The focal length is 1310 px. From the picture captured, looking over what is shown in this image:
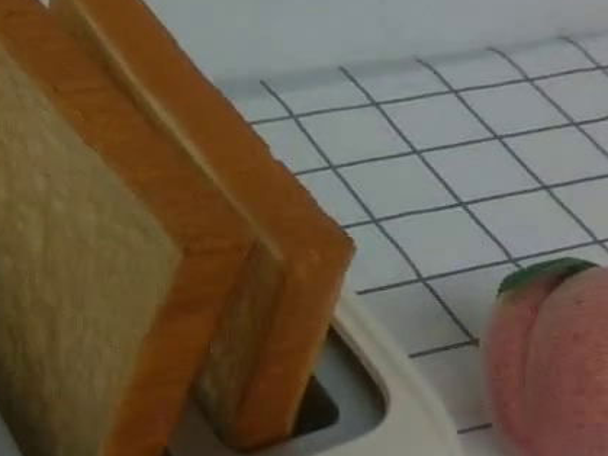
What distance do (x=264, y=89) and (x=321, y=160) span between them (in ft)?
0.17

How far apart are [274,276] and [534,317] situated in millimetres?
263

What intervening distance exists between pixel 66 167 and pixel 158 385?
49 millimetres

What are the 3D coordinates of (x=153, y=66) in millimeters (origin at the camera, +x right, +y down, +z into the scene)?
(-33, -36, 290)

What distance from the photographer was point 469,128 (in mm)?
715

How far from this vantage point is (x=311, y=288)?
0.832 ft

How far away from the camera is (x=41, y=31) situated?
29.0 centimetres

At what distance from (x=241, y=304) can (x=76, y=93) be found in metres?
0.06

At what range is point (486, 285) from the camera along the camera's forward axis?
0.62m

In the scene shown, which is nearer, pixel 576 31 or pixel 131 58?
pixel 131 58

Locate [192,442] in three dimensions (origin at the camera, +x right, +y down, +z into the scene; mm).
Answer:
(-23, 45, 277)

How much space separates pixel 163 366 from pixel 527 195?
17.65 inches

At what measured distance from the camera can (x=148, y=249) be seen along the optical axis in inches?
9.67

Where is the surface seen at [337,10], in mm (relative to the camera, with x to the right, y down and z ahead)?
(16, -108, 671)

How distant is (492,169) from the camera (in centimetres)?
69.2

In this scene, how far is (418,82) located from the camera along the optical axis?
73.8 centimetres

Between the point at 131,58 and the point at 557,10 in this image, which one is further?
the point at 557,10

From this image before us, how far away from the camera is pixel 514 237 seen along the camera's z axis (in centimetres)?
65.3

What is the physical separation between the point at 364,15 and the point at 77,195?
439 millimetres

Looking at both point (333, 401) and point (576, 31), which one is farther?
point (576, 31)

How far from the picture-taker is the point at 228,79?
66.4 centimetres
